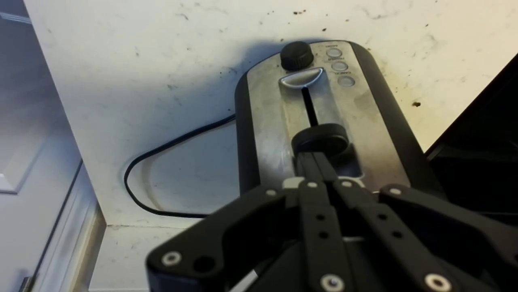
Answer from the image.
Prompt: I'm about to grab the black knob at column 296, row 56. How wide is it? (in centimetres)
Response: About 2.7 cm.

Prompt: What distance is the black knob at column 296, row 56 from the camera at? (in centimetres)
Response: About 25.0 cm.

